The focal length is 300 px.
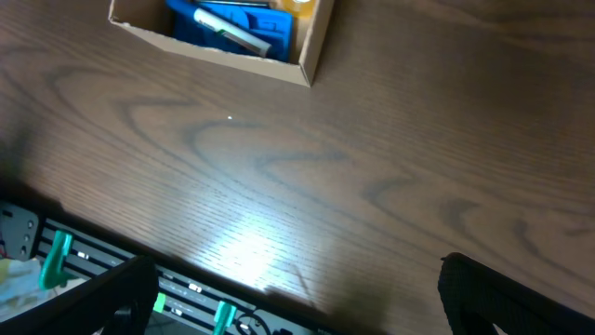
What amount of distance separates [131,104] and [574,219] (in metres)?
0.545

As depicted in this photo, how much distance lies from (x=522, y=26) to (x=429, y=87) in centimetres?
11.7

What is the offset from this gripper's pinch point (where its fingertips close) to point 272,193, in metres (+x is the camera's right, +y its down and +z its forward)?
(-0.027, -0.002, 0.279)

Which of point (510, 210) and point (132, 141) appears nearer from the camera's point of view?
point (510, 210)

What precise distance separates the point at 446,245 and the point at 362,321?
13.9cm

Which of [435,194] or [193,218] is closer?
[435,194]

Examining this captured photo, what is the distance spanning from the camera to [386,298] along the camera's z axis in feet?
1.201

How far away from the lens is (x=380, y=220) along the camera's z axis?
361 mm

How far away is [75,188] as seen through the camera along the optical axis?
1.330 ft

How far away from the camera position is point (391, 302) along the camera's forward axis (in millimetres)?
366

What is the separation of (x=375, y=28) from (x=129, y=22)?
0.263m

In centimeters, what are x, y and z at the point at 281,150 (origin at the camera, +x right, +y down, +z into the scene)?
(-1.7, -1.9, 36.9)

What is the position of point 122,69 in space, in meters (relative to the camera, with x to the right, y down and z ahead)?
(-0.223, -0.125, 0.386)

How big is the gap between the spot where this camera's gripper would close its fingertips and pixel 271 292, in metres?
0.315

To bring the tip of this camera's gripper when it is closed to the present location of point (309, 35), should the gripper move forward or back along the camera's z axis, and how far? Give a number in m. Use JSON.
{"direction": "forward", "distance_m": 0.162}

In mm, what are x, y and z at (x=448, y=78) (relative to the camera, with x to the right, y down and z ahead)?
(175, -99, 341)

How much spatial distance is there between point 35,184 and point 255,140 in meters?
0.317

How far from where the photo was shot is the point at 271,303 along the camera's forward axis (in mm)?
383

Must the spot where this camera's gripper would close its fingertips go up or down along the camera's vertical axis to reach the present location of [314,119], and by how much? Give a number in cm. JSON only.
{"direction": "up", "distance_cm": 9.1}

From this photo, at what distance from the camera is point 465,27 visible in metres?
0.335

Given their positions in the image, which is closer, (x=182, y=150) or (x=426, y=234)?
(x=426, y=234)

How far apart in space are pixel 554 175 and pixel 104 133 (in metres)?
0.548

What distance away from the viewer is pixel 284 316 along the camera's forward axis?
1.175 ft

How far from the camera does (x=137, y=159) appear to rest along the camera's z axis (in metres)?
0.392

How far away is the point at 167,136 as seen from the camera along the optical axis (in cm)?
38.5
